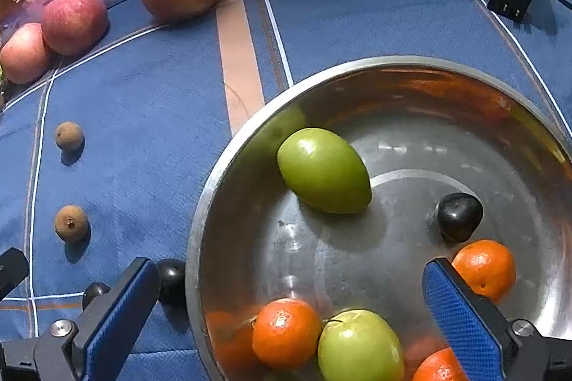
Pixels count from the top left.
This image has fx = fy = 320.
**Which is the closer of the two, the green fruit at (x=320, y=167) or the orange at (x=285, y=330)?**
orange

**how long is the green fruit at (x=320, y=167) actually, not in the image
In cm, please. Leave out the unit.**
5.5

**What is the distance between the camera and the steel bowl? In cm, please. Leave out the unit.**
18.8

**Depth of the dark fruit at (x=460, y=212) from the viewer? In cm, please. Leave out the unit.**
15.0

**Can I get the width of the green fruit at (x=320, y=167)? In cm, please. Leave out the unit.**
3.8

